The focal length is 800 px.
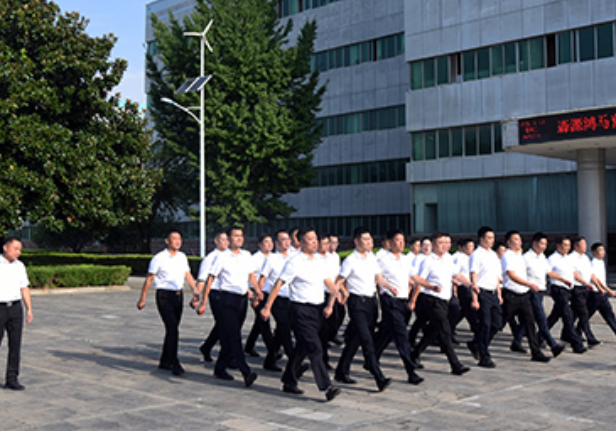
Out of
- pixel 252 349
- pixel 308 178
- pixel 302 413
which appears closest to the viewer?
pixel 302 413

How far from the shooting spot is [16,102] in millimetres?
26669

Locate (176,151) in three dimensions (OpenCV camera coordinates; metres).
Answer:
(-5.58, -2.75, 34.72)

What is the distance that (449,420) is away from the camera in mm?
7795

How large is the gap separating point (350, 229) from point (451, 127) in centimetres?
1447

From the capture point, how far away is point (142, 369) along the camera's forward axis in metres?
11.4

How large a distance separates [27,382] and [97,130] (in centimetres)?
2001

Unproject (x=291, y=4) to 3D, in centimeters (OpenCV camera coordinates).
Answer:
(-107, -1344, 5076)

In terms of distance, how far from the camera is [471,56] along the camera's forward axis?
33.3 metres

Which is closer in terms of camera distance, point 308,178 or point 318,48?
point 308,178

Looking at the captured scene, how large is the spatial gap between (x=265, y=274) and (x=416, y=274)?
2231 millimetres

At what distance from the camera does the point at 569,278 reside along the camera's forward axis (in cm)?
1207

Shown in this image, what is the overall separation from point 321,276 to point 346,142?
1519 inches

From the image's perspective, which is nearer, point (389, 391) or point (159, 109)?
point (389, 391)

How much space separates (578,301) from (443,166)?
2290 centimetres

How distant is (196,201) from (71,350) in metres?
27.3

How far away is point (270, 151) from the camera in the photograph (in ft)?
109

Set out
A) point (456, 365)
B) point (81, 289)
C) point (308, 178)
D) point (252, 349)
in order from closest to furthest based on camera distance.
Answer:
point (456, 365)
point (252, 349)
point (81, 289)
point (308, 178)

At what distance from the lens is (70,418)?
8334mm

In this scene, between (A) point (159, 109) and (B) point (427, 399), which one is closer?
(B) point (427, 399)

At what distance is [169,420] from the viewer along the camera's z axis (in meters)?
8.14

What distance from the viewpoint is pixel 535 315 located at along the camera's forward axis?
11886 millimetres

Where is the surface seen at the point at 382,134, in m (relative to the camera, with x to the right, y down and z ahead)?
(4.24, -4.63, 45.34)
